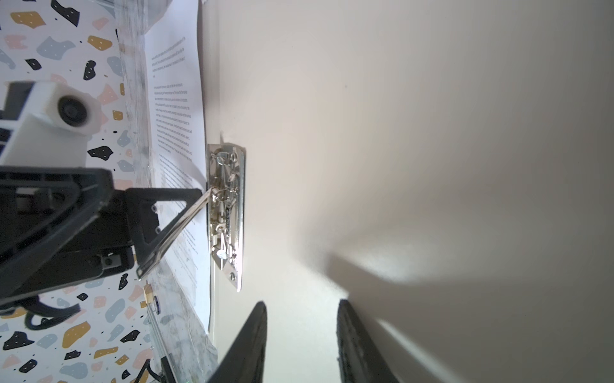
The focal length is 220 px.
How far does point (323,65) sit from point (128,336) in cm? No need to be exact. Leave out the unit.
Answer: 87
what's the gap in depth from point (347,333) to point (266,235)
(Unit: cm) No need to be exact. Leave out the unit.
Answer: 5
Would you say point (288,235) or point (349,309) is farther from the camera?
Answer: point (288,235)
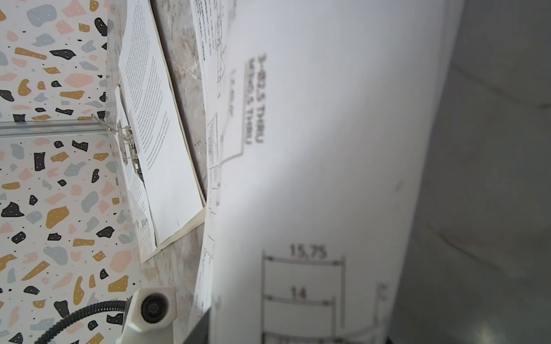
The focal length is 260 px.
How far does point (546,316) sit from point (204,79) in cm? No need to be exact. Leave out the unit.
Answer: 21
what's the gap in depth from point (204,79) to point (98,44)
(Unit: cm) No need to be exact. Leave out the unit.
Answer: 41
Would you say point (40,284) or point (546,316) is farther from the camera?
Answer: point (40,284)
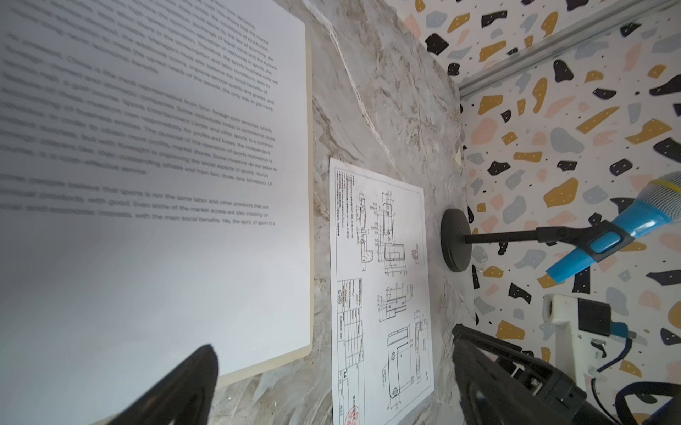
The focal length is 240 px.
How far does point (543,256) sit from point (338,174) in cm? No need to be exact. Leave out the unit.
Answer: 49
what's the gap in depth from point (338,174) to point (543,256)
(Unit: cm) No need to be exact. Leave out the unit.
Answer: 22
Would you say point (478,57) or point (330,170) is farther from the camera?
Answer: point (478,57)
